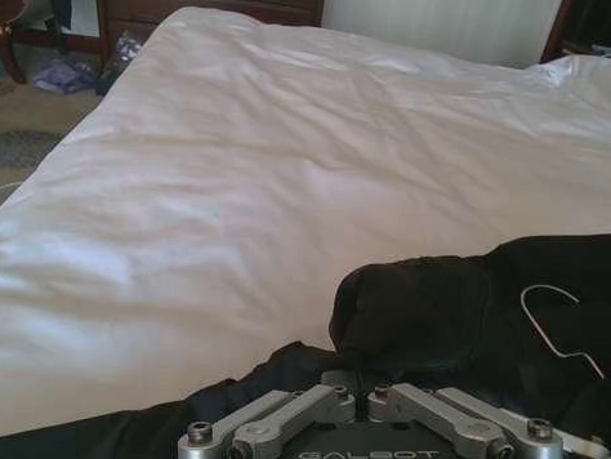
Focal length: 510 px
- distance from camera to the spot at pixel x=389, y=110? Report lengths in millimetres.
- about 913 mm
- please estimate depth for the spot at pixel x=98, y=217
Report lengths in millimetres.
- about 476 mm
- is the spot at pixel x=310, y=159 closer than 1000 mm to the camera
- yes
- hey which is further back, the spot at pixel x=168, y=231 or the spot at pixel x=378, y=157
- the spot at pixel x=378, y=157
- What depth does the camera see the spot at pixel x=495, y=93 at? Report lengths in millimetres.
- about 1154 mm
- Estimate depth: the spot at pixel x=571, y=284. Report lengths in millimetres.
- about 412 mm
